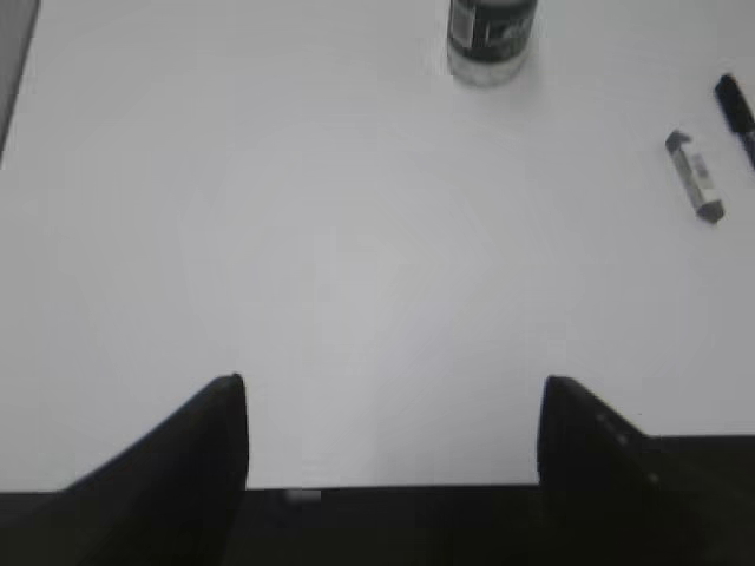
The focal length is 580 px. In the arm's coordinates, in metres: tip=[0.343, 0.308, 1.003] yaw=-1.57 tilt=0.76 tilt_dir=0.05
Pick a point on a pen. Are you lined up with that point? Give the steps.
Pen: pixel (737, 112)
Spot straight below the gripper: (400, 478)
Error right in the image ≈ 0.234 m
Error up in the image ≈ 0.241 m
Image right, in the arm's axes = (cos(yaw), sin(yaw)) = (cos(-1.57), sin(-1.57)) = (0.001, -1.000)
Image up, in the arm's axes = (-sin(yaw), cos(yaw)) = (1.000, 0.001)
Move = error right × image right + error up × image up = 0.234 × (0.001, -1.000) + 0.241 × (1.000, 0.001) = (0.241, -0.234) m
Goal = tip + move = (0.343, 0.308) + (0.241, -0.234) = (0.584, 0.074) m
Distance to move = √(0.241² + (-0.234)²) = 0.336 m
Lined up (within 0.02 m)? 0.336 ≥ 0.02, so no
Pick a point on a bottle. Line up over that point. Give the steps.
Bottle: pixel (488, 30)
Spot straight below the gripper: (400, 478)
Error right in the image ≈ 0.059 m
Error up in the image ≈ 0.273 m
Image right, in the arm's axes = (cos(yaw), sin(yaw)) = (cos(-1.57), sin(-1.57)) = (0.001, -1.000)
Image up, in the arm's axes = (-sin(yaw), cos(yaw)) = (1.000, 0.001)
Move = error right × image right + error up × image up = 0.059 × (0.001, -1.000) + 0.273 × (1.000, 0.001) = (0.273, -0.059) m
Goal = tip + move = (0.343, 0.308) + (0.273, -0.059) = (0.616, 0.249) m
Distance to move = √(0.273² + (-0.059)²) = 0.279 m
Lined up to begin with (within 0.02 m)? 0.279 ≥ 0.02, so no
